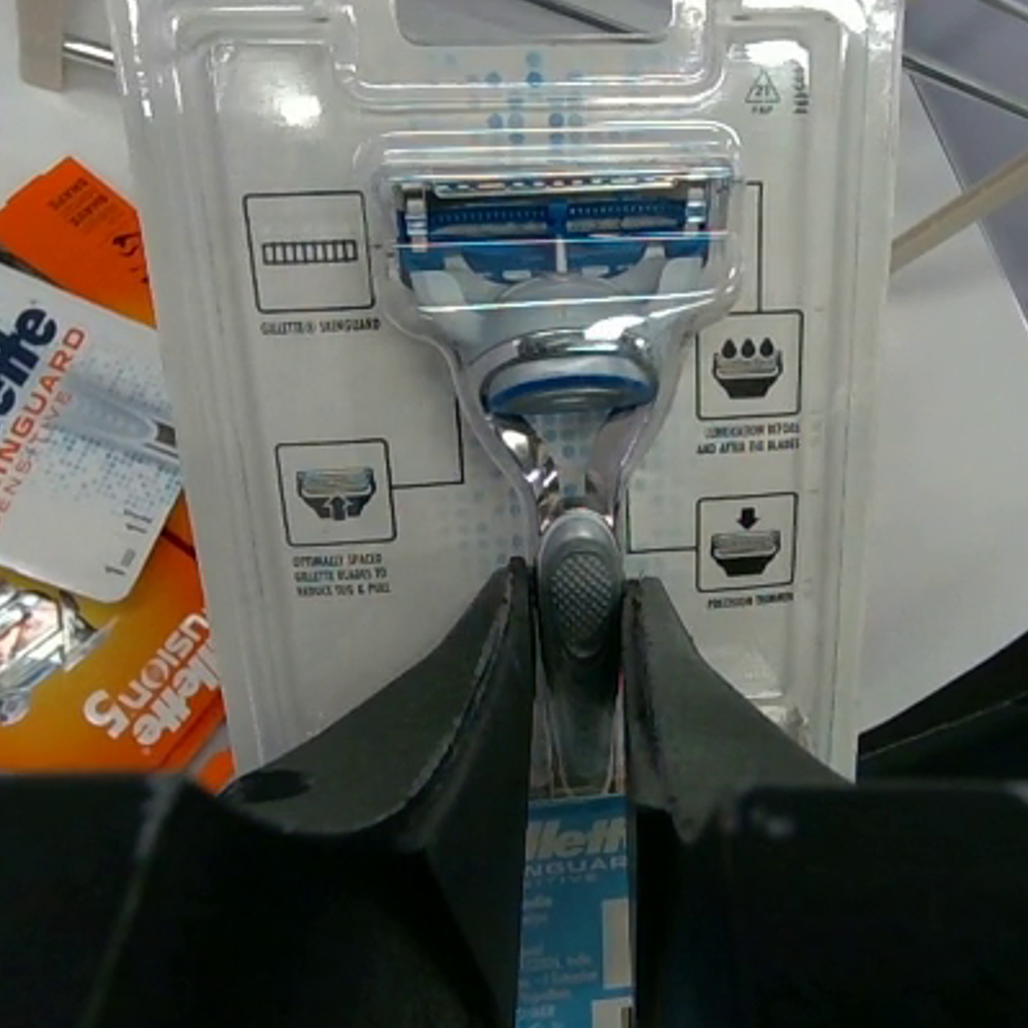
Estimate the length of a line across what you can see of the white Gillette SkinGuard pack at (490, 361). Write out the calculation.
Physical span ≈ 10.0 cm
Endpoints: (166, 361), (872, 361)
Span in pixels = 872 - 166 = 706 px
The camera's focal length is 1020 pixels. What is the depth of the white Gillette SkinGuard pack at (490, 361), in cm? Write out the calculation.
Distance from the camera = focal length × physical span / span in pixels = 1020 × 10.0 / 706 = 14.4 cm
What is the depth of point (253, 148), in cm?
12.8
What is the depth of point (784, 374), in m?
0.151
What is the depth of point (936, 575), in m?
0.616
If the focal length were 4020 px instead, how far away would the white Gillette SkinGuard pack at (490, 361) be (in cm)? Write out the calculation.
Distance from the camera = focal length × physical span / span in pixels = 4020 × 10.0 / 706 = 56.9 cm
